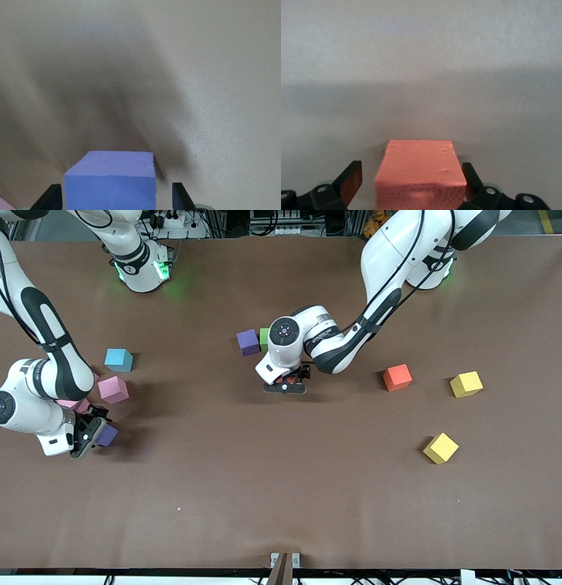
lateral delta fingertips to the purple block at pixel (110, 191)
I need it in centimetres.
Close to 0.2 centimeters left.

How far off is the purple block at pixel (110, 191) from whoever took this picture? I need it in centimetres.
It's 12.0 centimeters away.

